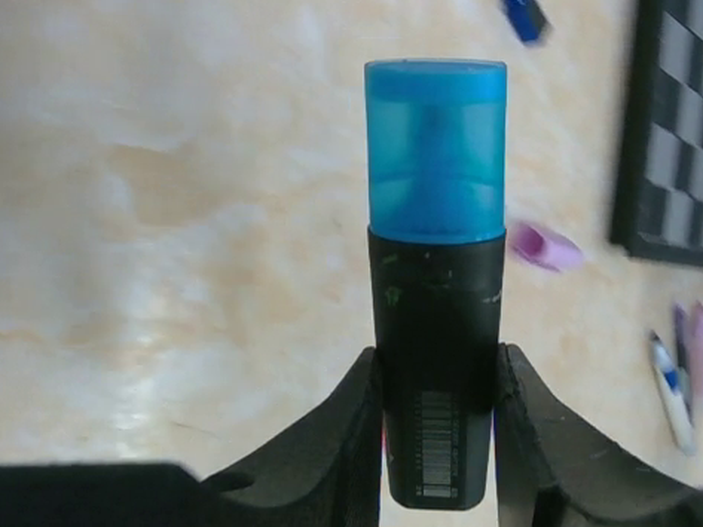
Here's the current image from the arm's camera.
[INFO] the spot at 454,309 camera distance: 12.6 cm
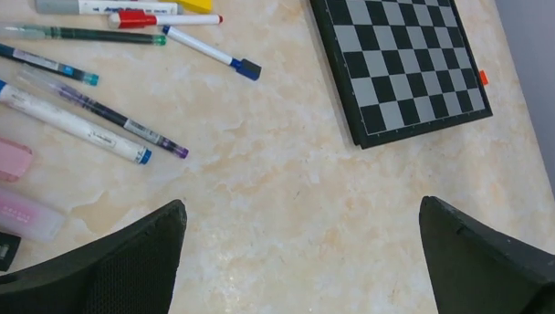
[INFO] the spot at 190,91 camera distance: 38.7 cm
